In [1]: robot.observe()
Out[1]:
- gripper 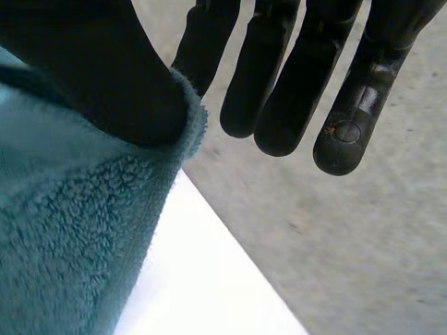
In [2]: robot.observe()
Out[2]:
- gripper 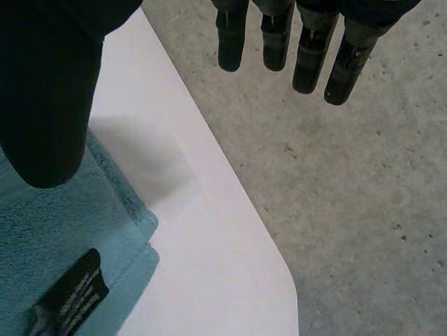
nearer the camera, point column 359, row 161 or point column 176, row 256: Point column 176, row 256
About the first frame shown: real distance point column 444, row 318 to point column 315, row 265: 22.8 centimetres
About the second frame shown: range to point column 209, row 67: 48.9 centimetres
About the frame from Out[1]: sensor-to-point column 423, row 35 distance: 55.8 centimetres
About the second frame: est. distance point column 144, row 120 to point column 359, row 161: 36.1 centimetres
